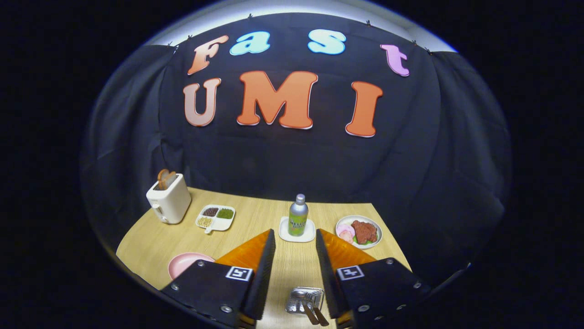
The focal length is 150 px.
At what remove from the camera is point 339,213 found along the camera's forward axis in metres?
0.64

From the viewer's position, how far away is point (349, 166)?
0.68 metres

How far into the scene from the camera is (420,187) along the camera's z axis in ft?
2.14

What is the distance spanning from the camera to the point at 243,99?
0.58m

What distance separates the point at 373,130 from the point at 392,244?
562 mm

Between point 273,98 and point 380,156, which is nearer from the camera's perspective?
point 273,98

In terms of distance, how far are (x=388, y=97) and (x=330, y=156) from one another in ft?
1.47

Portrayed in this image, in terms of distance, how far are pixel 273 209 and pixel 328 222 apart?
0.25 meters

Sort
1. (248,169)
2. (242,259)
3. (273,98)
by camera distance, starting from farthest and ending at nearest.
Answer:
(248,169) > (273,98) > (242,259)

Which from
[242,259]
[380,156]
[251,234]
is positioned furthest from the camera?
[380,156]

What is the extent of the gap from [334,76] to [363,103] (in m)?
0.18

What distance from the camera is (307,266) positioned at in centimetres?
36.8

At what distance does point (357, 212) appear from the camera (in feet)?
2.08

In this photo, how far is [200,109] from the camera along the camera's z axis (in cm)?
61.3

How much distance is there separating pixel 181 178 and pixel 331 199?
754 millimetres

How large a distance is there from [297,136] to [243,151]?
0.914 ft

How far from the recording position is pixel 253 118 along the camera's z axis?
0.62 m

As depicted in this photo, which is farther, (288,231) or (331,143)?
(331,143)

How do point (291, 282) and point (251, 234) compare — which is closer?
point (291, 282)

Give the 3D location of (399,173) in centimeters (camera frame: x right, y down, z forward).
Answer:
(55.1, 2.0, 65.5)

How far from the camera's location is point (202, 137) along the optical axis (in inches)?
27.07

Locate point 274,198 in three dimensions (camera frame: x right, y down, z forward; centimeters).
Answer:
(-11.9, 18.1, 81.4)

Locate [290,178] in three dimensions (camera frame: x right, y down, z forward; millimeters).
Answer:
(-25, 45, 744)
